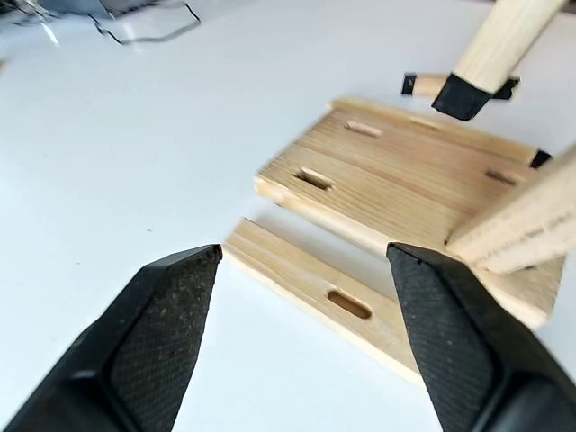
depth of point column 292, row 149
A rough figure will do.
27 centimeters
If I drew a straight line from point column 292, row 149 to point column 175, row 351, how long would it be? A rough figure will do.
24 centimeters
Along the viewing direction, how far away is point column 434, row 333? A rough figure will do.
7 centimeters
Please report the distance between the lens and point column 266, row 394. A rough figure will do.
16 centimeters
